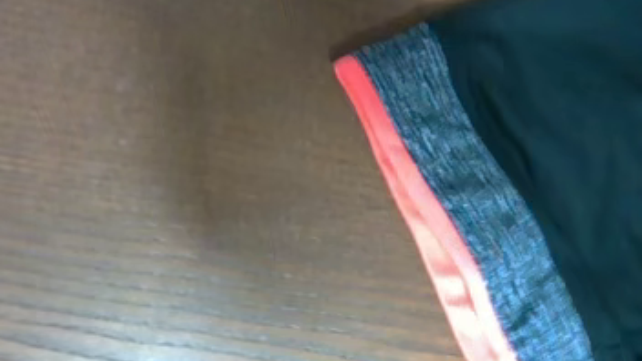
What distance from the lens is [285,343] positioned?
0.855 feet

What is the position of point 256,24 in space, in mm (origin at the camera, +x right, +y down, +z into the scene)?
(-27, -68, 272)

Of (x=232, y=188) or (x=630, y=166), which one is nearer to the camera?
(x=232, y=188)

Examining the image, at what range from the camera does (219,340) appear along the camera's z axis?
257 millimetres

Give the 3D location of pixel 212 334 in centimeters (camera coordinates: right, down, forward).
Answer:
(-4.6, 6.6, 25.7)

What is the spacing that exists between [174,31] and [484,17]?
0.467 ft

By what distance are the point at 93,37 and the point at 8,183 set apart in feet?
0.225

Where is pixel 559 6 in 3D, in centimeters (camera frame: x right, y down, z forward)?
(11.9, -8.7, 29.1)

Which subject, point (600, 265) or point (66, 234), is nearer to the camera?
point (66, 234)

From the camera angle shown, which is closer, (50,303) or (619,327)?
(50,303)

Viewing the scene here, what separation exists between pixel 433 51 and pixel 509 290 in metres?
0.118

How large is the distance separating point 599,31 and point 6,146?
27.5cm

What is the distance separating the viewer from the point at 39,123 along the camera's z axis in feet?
0.840

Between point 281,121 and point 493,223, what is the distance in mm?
107

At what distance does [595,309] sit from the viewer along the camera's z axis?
277 millimetres

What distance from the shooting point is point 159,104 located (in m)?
0.263

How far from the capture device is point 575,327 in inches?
10.70

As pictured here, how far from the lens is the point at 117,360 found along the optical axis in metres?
0.251

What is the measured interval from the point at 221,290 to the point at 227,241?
2.1 cm

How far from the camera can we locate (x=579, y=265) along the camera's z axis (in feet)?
0.914

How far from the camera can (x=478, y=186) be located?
0.271m
